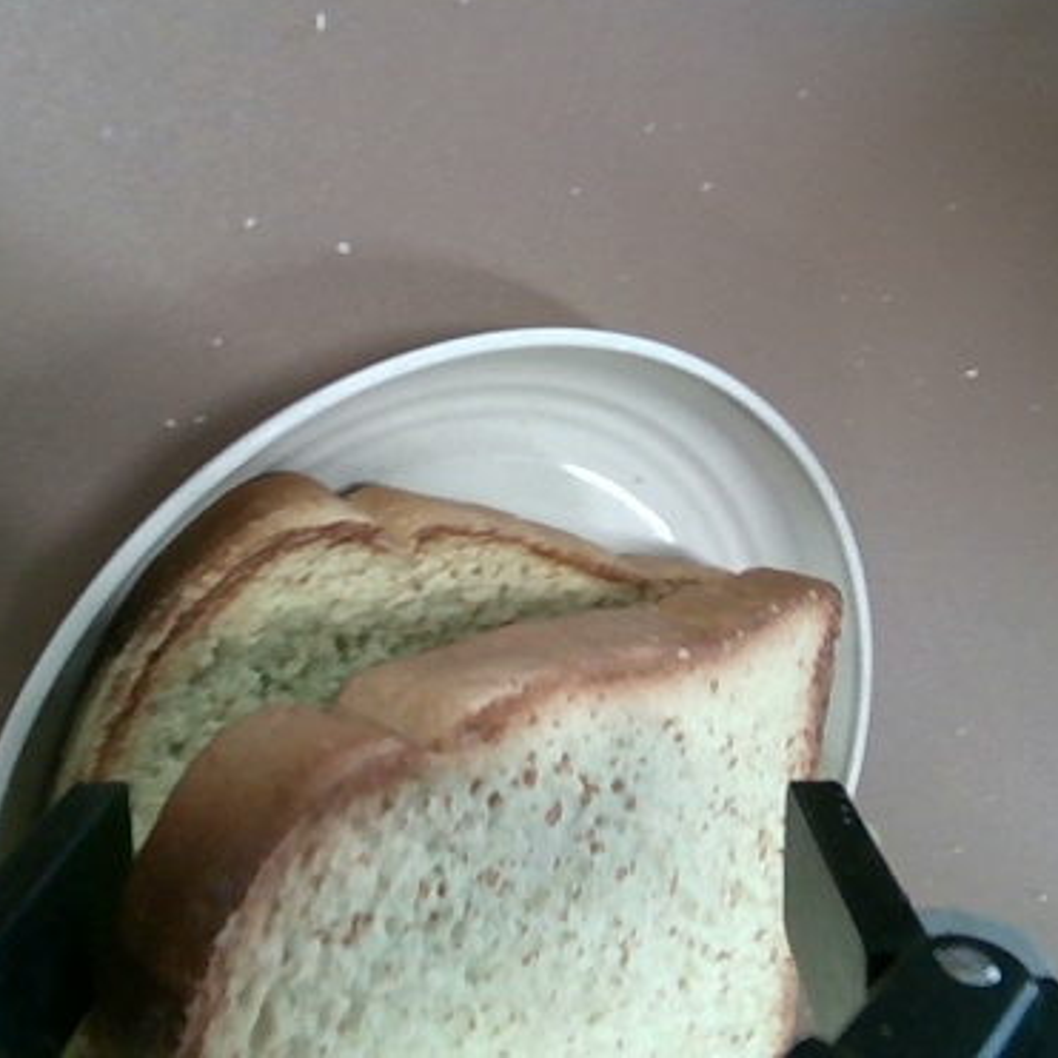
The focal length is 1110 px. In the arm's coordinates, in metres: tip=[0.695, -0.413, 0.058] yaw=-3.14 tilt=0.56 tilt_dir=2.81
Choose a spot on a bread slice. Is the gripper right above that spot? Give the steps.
Bread slice: at (303, 586)
Where the gripper would land: (462, 804)
Error right in the image ~ -0.008 m
Error up in the image ~ 0.021 m
Image right, in the arm's axes = (cos(yaw), sin(yaw)) = (cos(-3.14), sin(-3.14)) = (-1.000, -0.002)
Image up, in the arm's axes = (-sin(yaw), cos(yaw)) = (0.002, -1.000)
Move = error right * image right + error up * image up = -0.008 * (-1.000, -0.002) + 0.021 * (0.002, -1.000) = (0.008, -0.021) m
New position = tip + move = (0.695, -0.413) + (0.008, -0.021) = (0.703, -0.434) m
Distance to move = sqrt(0.008**2 + (-0.021)**2) = 0.022 m
Lined up (within 0.02 m)? 0.022 >= 0.02, so no
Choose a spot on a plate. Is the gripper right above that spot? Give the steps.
Plate: at (614, 437)
Where the gripper would land: (462, 804)
Error right in the image ~ 0.066 m
Error up in the image ~ 0.031 m
Image right, in the arm's axes = (cos(yaw), sin(yaw)) = (cos(-3.14), sin(-3.14)) = (-1.000, -0.002)
Image up, in the arm's axes = (-sin(yaw), cos(yaw)) = (0.002, -1.000)
Move = error right * image right + error up * image up = 0.066 * (-1.000, -0.002) + 0.031 * (0.002, -1.000) = (-0.066, -0.031) m
New position = tip + move = (0.695, -0.413) + (-0.066, -0.031) = (0.629, -0.444) m
Distance to move = sqrt((-0.066)**2 + (-0.031)**2) = 0.073 m
Lined up (within 0.02 m)? 0.073 >= 0.02, so no
